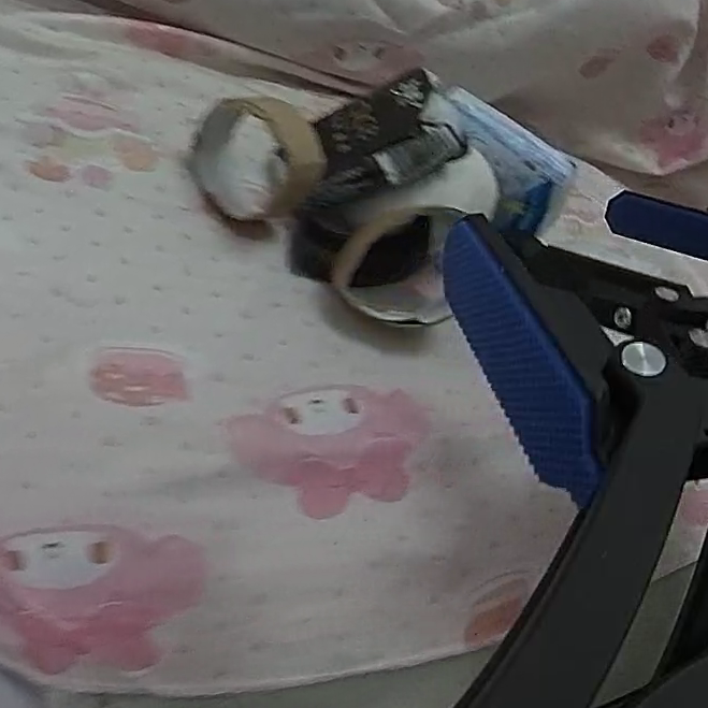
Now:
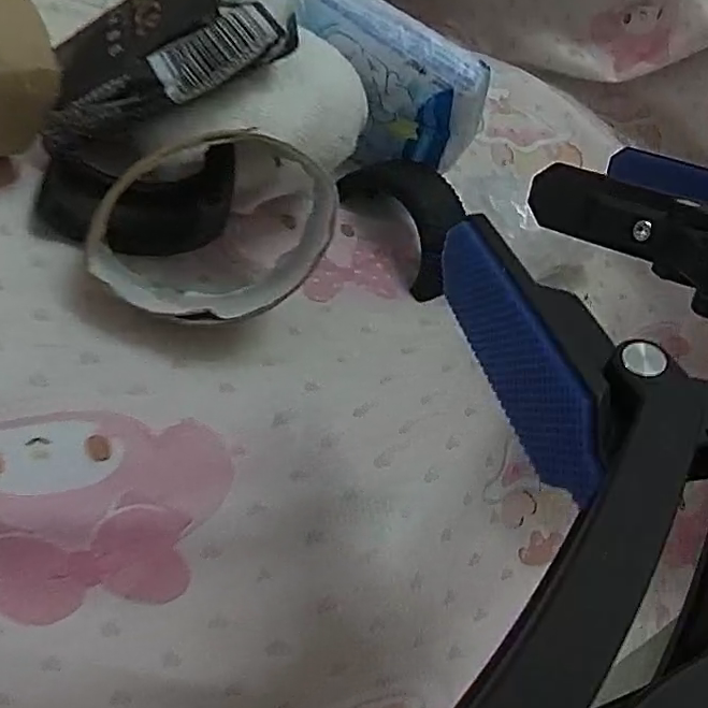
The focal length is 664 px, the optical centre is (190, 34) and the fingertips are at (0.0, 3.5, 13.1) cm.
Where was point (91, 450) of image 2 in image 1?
[347, 407]
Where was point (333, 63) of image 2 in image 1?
[479, 162]
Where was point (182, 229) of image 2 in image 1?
[393, 268]
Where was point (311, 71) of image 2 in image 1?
[469, 168]
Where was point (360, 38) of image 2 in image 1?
[490, 142]
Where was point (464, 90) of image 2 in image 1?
[559, 182]
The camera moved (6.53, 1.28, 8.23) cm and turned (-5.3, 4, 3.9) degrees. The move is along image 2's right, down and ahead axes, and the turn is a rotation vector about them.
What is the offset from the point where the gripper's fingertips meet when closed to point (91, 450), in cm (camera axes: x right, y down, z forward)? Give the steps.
Same point in image 1: (347, 407)
Lens distortion: too large to triangulate
Depth by eye: about 11.6 cm
Right of the camera: about -2.0 cm
Down from the camera: about 8.6 cm
Offset = (right, down, depth) - fingertips = (-2.0, 8.6, 11.6) - (0.0, 3.5, 13.1) = (-2.0, 5.1, -1.5) cm
Would closing now pinch that exact spot? no
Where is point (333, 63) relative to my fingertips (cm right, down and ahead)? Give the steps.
Same point in image 1: (479, 162)
Lens distortion: too large to triangulate
Depth by eye: about 18.7 cm
Right of the camera = (x - centre x) * depth / focal length = (333 - 190) * 18.7 / 664 = 4.0 cm
Down from the camera = (y - centre y) * depth / focal length = (63 - 34) * 18.7 / 664 = 0.8 cm
Offset = (right, down, depth) - fingertips = (4.0, 0.8, 18.7) - (0.0, 3.5, 13.1) = (4.0, -2.7, 5.6) cm
Would closing now pinch that exact spot? no
